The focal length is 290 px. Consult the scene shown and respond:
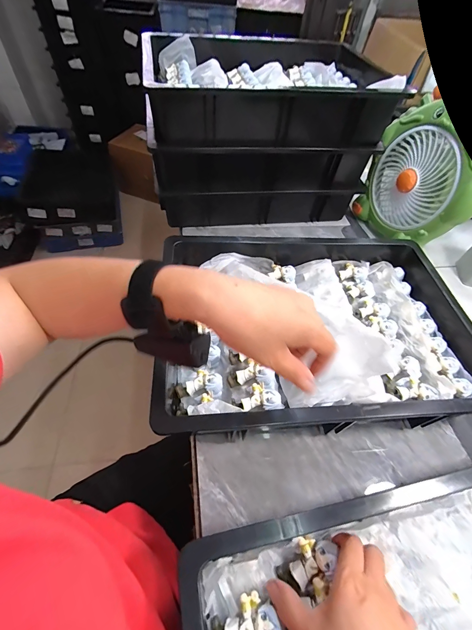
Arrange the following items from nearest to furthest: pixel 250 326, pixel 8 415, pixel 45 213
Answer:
1. pixel 250 326
2. pixel 8 415
3. pixel 45 213

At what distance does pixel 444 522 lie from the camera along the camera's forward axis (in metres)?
0.32

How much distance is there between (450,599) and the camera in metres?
0.27

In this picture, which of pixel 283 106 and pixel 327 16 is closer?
pixel 283 106

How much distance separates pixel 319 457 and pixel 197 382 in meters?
0.19

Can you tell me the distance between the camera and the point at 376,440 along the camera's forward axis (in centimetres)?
39.5

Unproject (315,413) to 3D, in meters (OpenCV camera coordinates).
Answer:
(0.086, 0.106, 0.315)

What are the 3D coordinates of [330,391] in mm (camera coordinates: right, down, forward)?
(115, 93, 353)

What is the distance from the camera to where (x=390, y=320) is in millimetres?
449

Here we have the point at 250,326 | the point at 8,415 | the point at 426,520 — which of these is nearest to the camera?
the point at 250,326

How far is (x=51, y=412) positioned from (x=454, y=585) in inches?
55.33

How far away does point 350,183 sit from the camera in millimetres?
596

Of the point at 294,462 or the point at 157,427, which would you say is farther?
the point at 294,462

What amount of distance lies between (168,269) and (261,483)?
28.4 centimetres

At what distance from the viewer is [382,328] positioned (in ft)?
1.46

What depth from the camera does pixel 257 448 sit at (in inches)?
14.69

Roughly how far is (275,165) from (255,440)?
46.2 cm

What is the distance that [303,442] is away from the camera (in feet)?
1.26

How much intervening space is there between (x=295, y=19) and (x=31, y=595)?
7.451ft

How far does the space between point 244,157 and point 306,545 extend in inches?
21.62

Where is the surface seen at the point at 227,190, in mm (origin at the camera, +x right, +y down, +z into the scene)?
(-17, -240, 560)

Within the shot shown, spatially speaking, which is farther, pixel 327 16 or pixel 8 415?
pixel 327 16

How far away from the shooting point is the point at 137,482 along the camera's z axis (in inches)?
20.02
